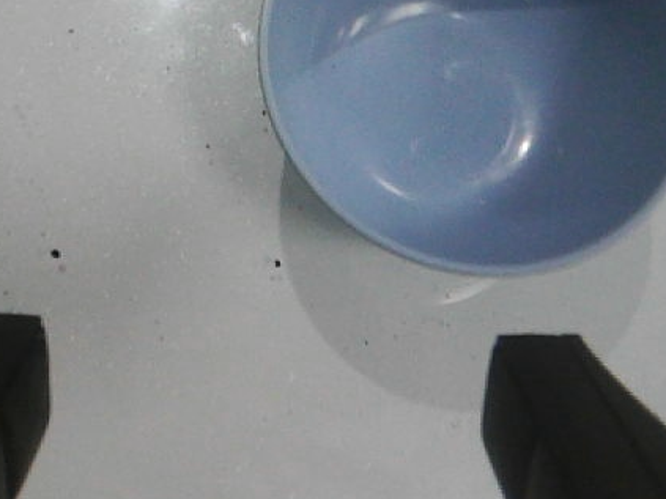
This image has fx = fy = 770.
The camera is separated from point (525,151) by twenty-nine centimetres.
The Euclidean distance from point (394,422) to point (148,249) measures ten centimetres.
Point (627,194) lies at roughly twenty-four centimetres from the camera.
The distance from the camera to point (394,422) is twenty-seven centimetres.
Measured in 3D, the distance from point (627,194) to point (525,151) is five centimetres.
